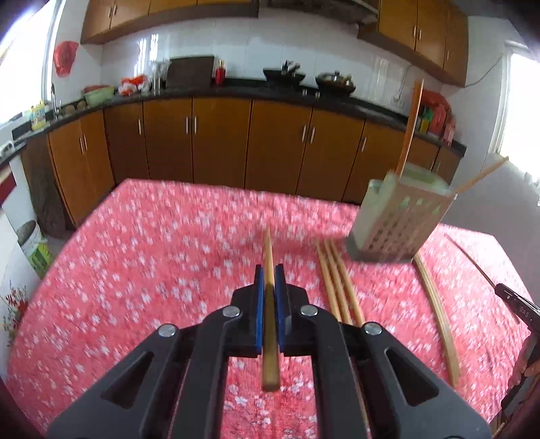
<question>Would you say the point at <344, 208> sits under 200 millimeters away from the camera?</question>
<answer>no</answer>
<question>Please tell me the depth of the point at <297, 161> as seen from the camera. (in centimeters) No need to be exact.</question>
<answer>about 137 centimeters</answer>
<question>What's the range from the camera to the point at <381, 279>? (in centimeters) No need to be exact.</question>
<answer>about 26 centimeters</answer>
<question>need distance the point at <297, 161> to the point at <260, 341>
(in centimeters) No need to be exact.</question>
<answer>about 139 centimeters</answer>
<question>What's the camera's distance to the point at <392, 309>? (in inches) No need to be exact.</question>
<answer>about 9 inches</answer>
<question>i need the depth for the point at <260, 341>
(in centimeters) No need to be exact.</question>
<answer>about 6 centimeters</answer>
